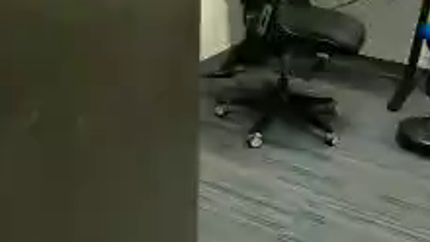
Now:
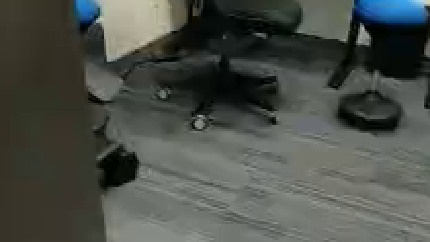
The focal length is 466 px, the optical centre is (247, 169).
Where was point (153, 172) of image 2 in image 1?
[209, 190]
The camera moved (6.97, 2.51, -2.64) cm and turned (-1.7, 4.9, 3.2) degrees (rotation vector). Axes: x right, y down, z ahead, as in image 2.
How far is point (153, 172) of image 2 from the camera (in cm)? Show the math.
Match in image 1: (209, 190)
Lens distortion: small
Without the rotation = (209, 190) rotated by (1.7, -4.9, -3.2) degrees = (169, 180)
Shift in x = 169 - 153 = 16 px
Pixels from centre = 169 - 247 = -78 px
Depth = (focal length · move right - pixels from centre · move ahead) / shift = (466 · 6.97 - (-78) · (-2.64)) / 16 = (3248.02 - 205.92) / 16 = 3042.1 / 16 = 190.1 cm
